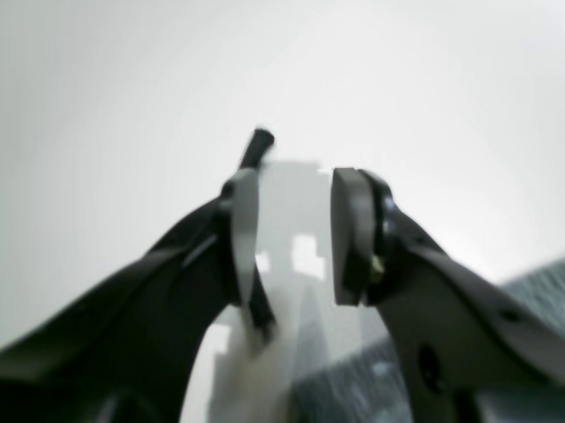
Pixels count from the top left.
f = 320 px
Question: Along the viewing direction, how far away is the spot at [437, 120]?
Answer: 153 millimeters.

Question: Please tell me the depth of the short black strip at pixel [258, 144] as seen from the camera.
Answer: 175 millimeters.

Question: Between the spot at [87, 110] and the short black strip at pixel [258, 144], what's the distance?
Answer: 141 millimeters.

Question: Estimate depth: the spot at [207, 197].
Answer: 193 millimeters.

